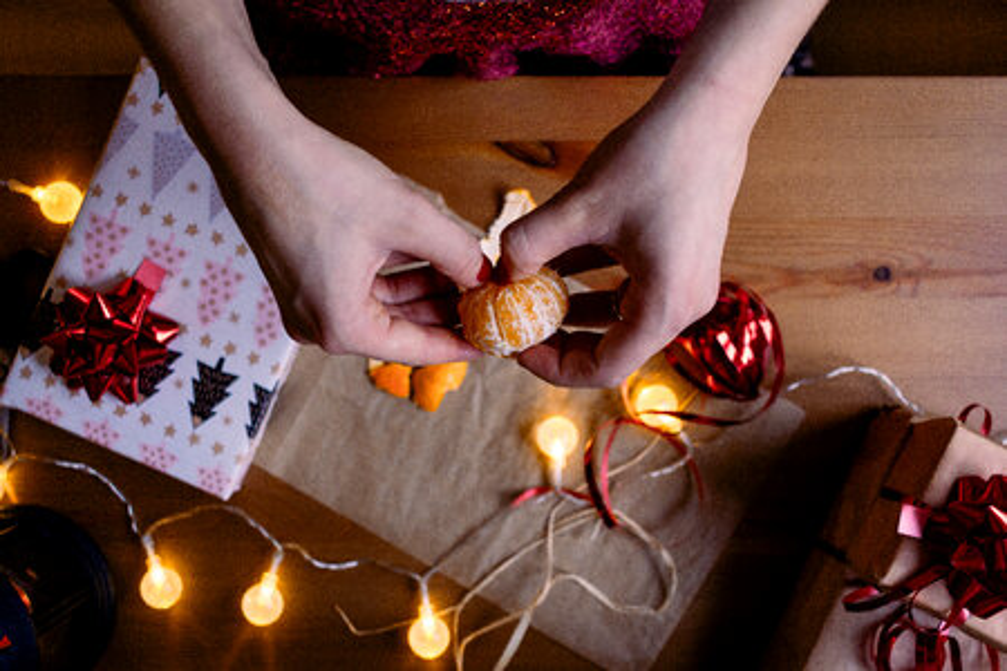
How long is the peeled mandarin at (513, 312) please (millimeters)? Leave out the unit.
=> 49
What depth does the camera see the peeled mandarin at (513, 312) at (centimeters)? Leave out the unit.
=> 41.6
